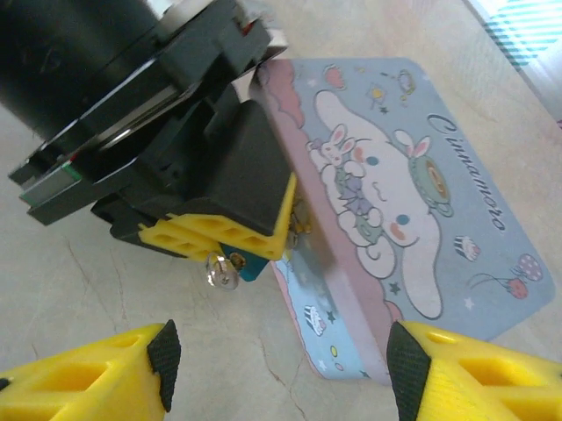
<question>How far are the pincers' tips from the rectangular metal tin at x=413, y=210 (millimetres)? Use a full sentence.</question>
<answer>The distance separating the rectangular metal tin at x=413, y=210 from the fingertips is 114 mm.</answer>
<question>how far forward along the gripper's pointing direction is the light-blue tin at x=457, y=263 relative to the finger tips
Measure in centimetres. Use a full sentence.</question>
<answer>Along the tool axis, the light-blue tin at x=457, y=263 sits beyond the tool tip by 7.5 cm.</answer>
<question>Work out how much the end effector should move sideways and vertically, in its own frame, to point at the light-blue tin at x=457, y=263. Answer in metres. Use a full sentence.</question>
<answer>The alignment correction needed for the light-blue tin at x=457, y=263 in the gripper's frame is 0.088 m right and 0.027 m down.</answer>
